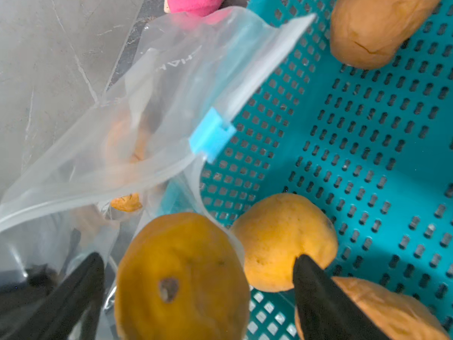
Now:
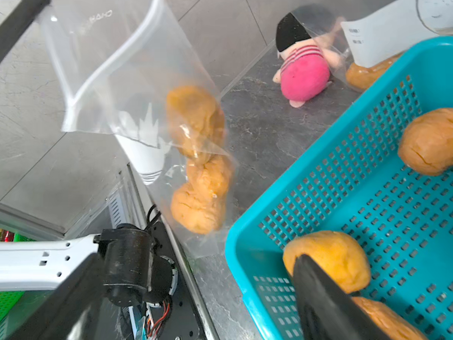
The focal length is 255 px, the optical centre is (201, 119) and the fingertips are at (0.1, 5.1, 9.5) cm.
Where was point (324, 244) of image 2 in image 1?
[267, 227]
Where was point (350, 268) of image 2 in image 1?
[308, 248]
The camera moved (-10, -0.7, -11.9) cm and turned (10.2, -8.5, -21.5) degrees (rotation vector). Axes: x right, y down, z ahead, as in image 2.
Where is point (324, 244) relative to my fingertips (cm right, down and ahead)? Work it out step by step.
Same point in image 1: (267, 227)
Lens distortion: small
With the camera's turn undone = (267, 227) rotated by (-10.2, 8.5, 21.5) degrees = (257, 318)
Parallax in y = 318 − 244 = 74 px
Pixels from centre = 318 − 119 = 199 px
Depth = (focal length × move down − pixels from centre × move ahead) / parallax = (255 × (-0.7) − 199 × (-11.9)) / 74 = (-178.5 − (-2368.1)) / 74 = 2189.6 / 74 = 29.6 cm
Right of the camera ≈ 14.3 cm
Down from the camera ≈ 13.5 cm
Offset = (right, down, depth) − fingertips = (14.3, 13.5, 29.6) − (0.1, 5.1, 9.5) = (14.2, 8.4, 20.1) cm
Between the fingers? no
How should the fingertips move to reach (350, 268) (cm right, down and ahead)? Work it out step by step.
Same point in image 1: (308, 248)
Lens distortion: small
With the camera's turn undone = (308, 248) rotated by (-10.2, 8.5, 21.5) degrees = (296, 369)
Parallax in y = 369 − 268 = 101 px
Pixels from centre = 369 − 119 = 250 px
Depth = (focal length × move down − pixels from centre × move ahead) / parallax = (255 × (-0.7) − 250 × (-11.9)) / 101 = (-178.5 − (-2975)) / 101 = 2796.5 / 101 = 27.7 cm
Right of the camera ≈ 16.2 cm
Down from the camera ≈ 15.1 cm
Offset = (right, down, depth) − fingertips = (16.2, 15.1, 27.7) − (0.1, 5.1, 9.5) = (16.1, 10.0, 18.2) cm
Between the fingers? no
